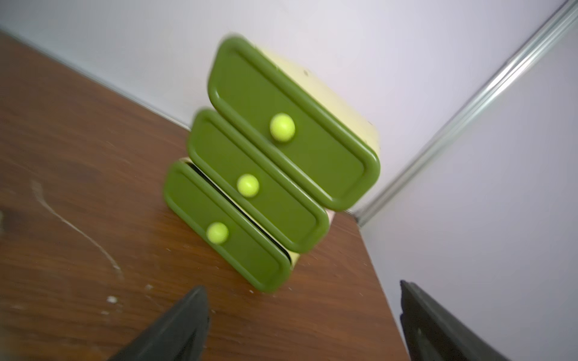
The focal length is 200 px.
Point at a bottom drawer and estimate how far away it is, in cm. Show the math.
Pixel: (195, 198)
Edge pixels: (167, 175), (285, 279)
Span in pixels = √((285 − 167)² + (279 − 175)²) = 157 px
Actual span ≈ 19.8 cm
Distance from the camera = focal length × actual span / span in pixels = 200 × 19.8 / 157 = 25.2 cm
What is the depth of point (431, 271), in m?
0.457
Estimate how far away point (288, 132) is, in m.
0.199
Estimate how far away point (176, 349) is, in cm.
7.2
